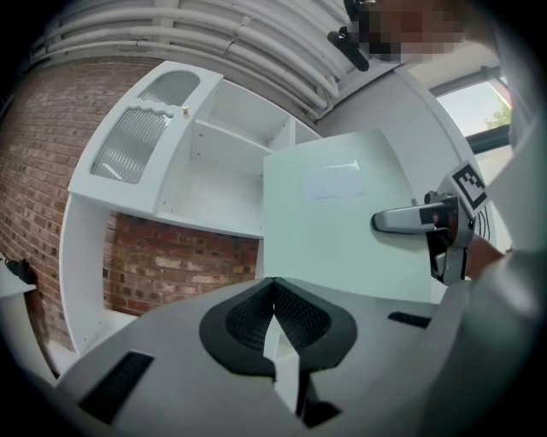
Operator: The brick wall at (180, 265) to the surface at (299, 218), how far?
A. 0.135 metres
B. 0.064 metres
C. 0.285 metres
D. 0.601 metres
Robot: D. 0.601 metres
Operator: When you look at this photo, can you tell me which of the two, the surface at (343, 113) or the brick wall at (180, 265), is positioned farther away from the camera that took it?
A. the surface at (343, 113)
B. the brick wall at (180, 265)
Robot: A. the surface at (343, 113)
Operator: Checking: how far is the surface at (310, 116) from my camera right now?
A. 2.515 metres
B. 5.209 metres
C. 1.214 metres
D. 10.789 metres
Robot: C. 1.214 metres
Operator: Give the depth of the surface at (283, 197) relative to the camera.
A. 1.014 metres
B. 0.219 metres
C. 0.471 metres
D. 0.101 metres
Robot: B. 0.219 metres
Operator: What's the as-the-crow-flies distance from the surface at (195, 193) to the surface at (283, 197)?
A. 0.674 metres
B. 0.478 metres
Robot: B. 0.478 metres
